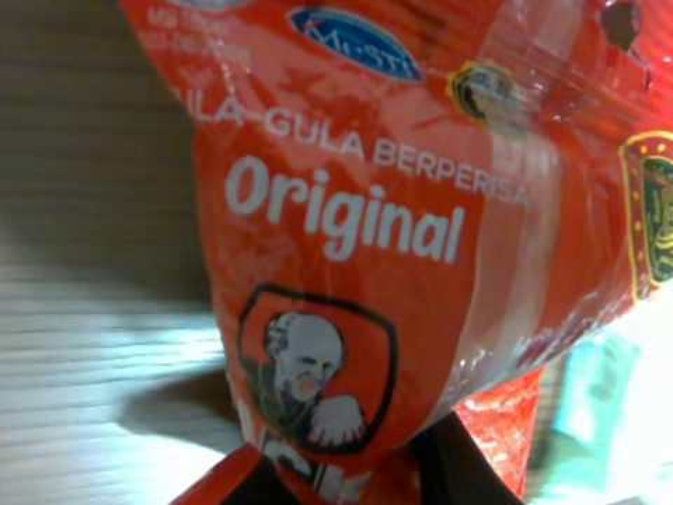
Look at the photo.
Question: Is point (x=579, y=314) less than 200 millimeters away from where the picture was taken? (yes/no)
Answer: Yes.

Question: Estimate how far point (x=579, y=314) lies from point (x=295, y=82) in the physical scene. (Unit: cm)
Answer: 7.0

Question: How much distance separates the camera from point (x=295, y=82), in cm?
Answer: 7.0

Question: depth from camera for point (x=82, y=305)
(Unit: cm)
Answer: 9.2

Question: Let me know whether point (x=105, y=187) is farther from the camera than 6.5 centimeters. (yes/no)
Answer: Yes.

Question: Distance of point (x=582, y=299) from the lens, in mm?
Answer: 88

